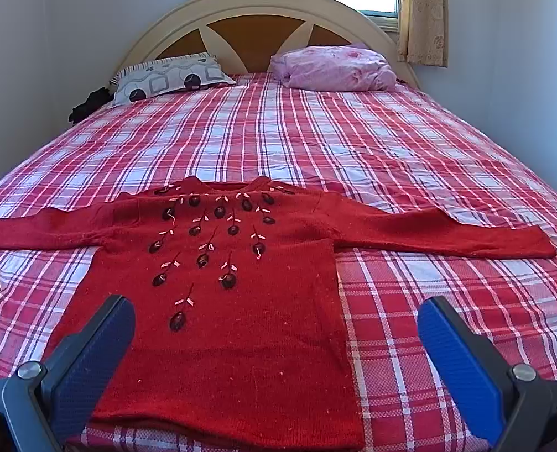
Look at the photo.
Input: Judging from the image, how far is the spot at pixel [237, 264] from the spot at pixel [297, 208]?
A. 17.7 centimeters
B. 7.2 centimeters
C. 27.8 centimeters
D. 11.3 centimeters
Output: A.
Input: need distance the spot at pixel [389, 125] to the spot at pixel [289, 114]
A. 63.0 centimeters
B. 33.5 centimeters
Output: B.
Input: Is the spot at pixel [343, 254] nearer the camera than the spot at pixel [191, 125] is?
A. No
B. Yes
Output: B.
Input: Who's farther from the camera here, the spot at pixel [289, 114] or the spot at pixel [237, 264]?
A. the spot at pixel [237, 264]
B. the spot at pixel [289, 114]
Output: B.
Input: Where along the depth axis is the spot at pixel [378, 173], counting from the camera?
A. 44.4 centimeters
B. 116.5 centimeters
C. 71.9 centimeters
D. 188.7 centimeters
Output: C.
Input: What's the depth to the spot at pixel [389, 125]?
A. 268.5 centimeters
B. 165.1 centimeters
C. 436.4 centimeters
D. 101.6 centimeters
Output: D.
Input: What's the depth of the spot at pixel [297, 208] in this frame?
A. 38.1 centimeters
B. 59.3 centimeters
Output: B.
